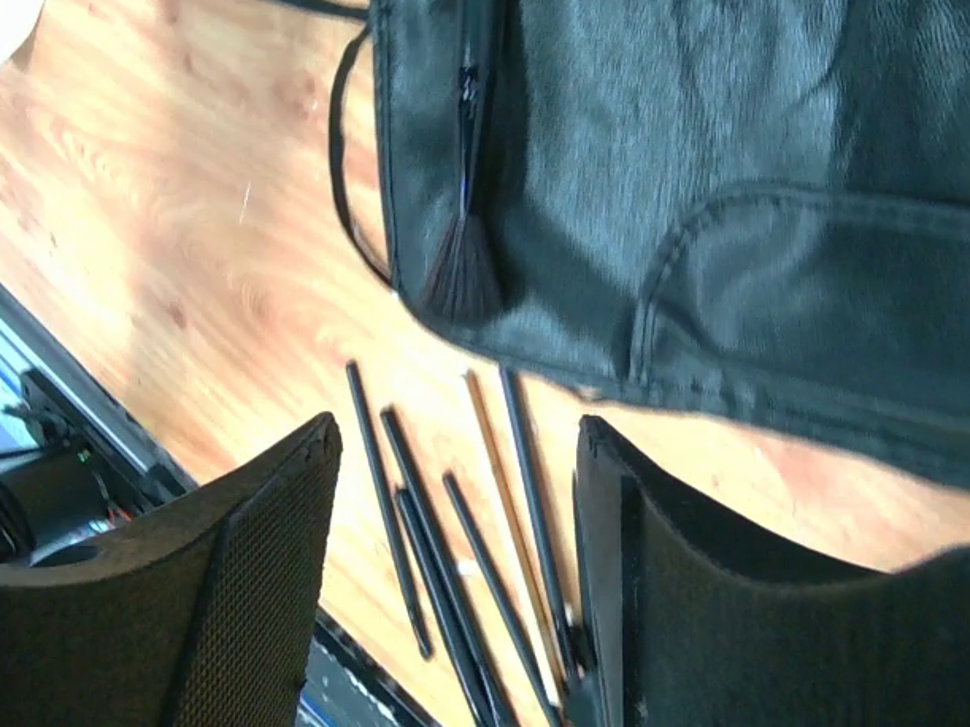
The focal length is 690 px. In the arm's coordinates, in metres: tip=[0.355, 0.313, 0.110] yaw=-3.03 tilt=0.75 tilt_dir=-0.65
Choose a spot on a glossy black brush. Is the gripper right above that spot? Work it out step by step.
Glossy black brush: pixel (351, 369)
Going straight down, the gripper lands at: (625, 320)
Error right in the picture ≈ -0.133 m
Error up in the picture ≈ -0.052 m
Picture right, in the arm's axes = (cos(yaw), sin(yaw)) = (cos(-3.03), sin(-3.03)) = (-0.994, -0.111)
Picture up, in the arm's axes = (-sin(yaw), cos(yaw)) = (0.111, -0.994)
Move = error right · picture right + error up · picture up = -0.133 · (-0.994, -0.111) + (-0.052) · (0.111, -0.994) = (0.126, 0.066) m
Target = tip + move = (0.355, 0.313) + (0.126, 0.066) = (0.481, 0.379) m
Length of the move = √(0.126² + 0.066²) = 0.142 m
Lined up (within 0.02 m)? 0.142 ≥ 0.02, so no
